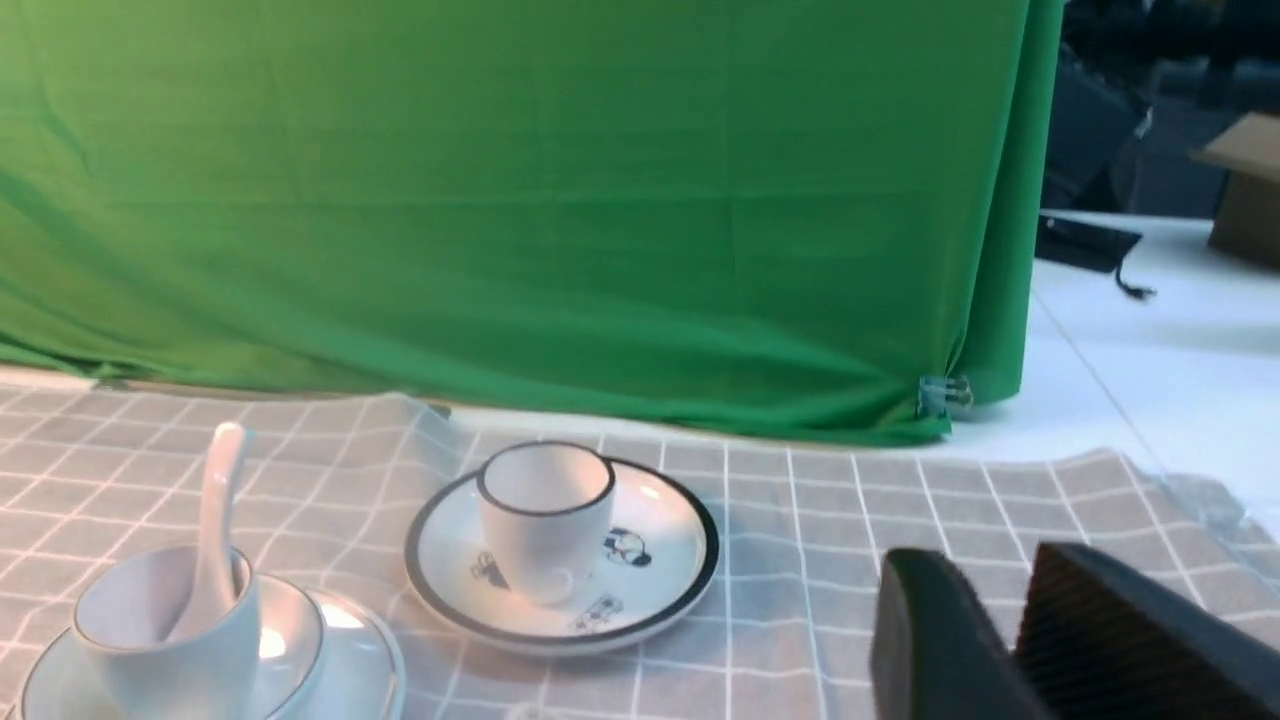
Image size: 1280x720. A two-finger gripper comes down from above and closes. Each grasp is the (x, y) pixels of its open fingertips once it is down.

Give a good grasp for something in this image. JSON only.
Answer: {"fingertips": [[466, 530], [625, 523]]}

